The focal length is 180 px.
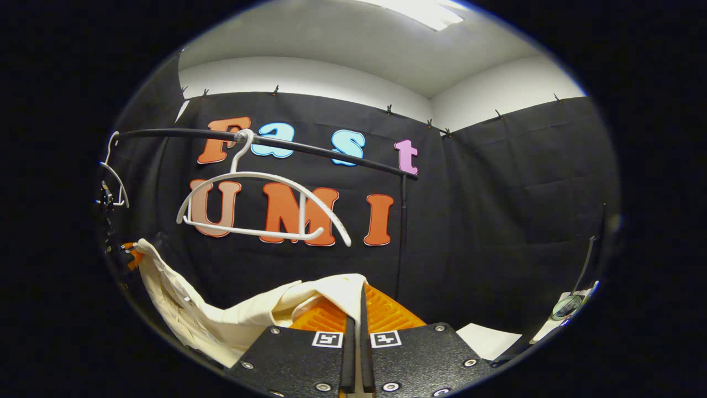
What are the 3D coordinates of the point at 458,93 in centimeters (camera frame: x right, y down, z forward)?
(145.1, -172.8, 167.3)

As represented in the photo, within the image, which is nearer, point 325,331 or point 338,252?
point 325,331

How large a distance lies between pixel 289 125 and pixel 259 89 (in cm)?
121.7

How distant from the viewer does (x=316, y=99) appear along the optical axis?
3.056ft

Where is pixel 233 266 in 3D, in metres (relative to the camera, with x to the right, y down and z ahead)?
(-0.546, 0.323, 0.613)

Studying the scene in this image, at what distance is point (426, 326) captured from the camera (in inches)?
2.56

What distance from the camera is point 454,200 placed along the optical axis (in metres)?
1.12

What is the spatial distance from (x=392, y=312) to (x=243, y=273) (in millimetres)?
803

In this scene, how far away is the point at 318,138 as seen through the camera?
888 mm

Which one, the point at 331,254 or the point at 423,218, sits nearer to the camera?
the point at 331,254

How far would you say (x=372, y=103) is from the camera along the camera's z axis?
1.88 meters

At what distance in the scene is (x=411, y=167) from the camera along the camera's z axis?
1.07 meters

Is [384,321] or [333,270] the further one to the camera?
[333,270]

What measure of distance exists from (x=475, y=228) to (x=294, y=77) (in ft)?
8.15

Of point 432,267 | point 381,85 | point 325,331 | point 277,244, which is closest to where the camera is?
point 325,331

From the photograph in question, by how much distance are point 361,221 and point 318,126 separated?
0.64m

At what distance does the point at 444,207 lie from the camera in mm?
1122

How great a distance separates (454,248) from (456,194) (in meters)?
0.43

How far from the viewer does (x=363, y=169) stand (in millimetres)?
950

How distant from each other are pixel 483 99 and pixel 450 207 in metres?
1.69

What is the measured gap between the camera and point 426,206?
1057mm

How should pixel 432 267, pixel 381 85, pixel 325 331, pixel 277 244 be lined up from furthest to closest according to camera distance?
pixel 381 85, pixel 432 267, pixel 277 244, pixel 325 331

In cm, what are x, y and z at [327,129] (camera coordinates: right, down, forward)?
(-15.6, -47.9, 91.8)
